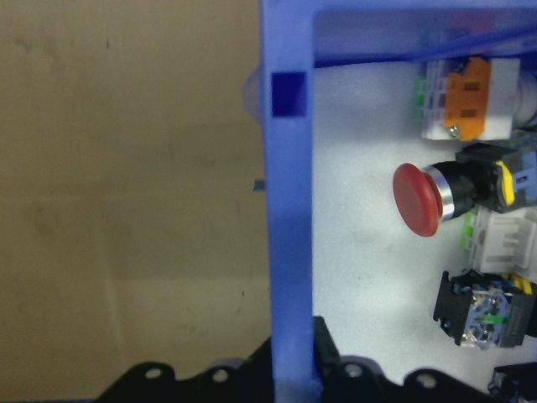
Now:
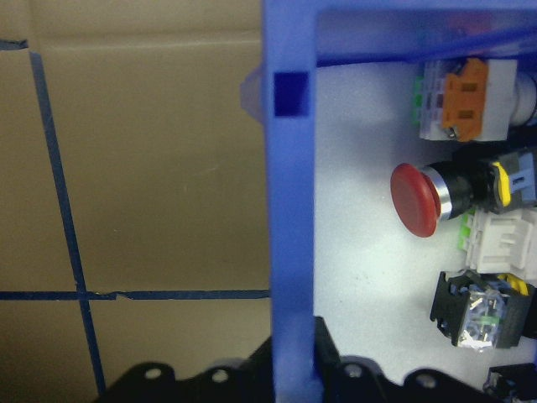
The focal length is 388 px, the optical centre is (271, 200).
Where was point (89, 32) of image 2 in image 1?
out of view
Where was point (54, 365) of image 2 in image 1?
out of view
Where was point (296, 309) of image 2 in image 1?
moved
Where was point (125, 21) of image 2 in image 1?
out of view
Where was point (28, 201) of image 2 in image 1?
out of view
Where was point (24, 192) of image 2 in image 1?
out of view
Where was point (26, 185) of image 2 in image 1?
out of view
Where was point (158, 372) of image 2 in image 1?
on the gripper
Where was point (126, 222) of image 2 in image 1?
out of view
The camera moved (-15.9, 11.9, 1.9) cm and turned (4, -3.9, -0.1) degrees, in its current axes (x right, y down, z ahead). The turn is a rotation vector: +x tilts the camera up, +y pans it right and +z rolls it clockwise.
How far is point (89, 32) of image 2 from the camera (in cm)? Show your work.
In image 1: out of view, so can't triangulate
Estimated depth ≈ 31.7 cm
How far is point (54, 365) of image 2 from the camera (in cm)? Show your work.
In image 1: out of view, so can't triangulate
Estimated depth ≈ 42.1 cm
